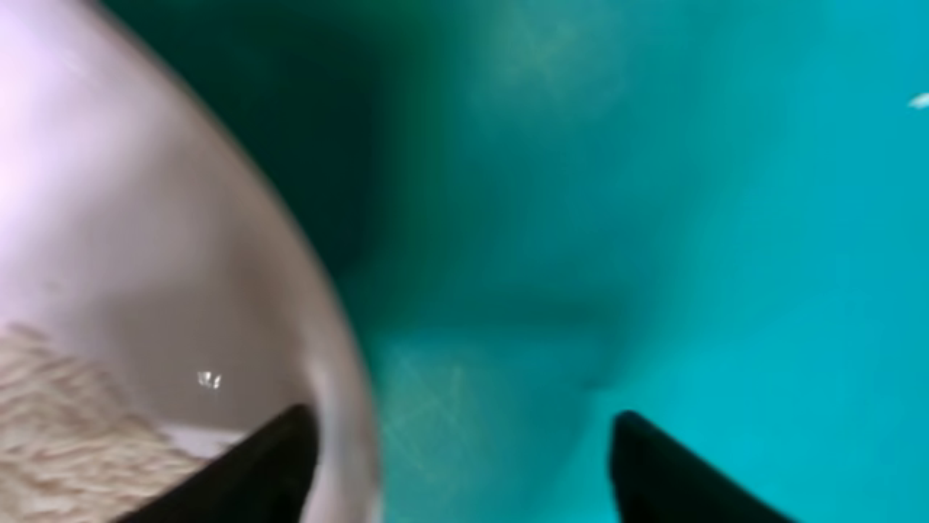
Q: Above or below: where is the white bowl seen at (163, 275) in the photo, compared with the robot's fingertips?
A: above
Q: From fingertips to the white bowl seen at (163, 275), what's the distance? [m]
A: approximately 0.062 metres
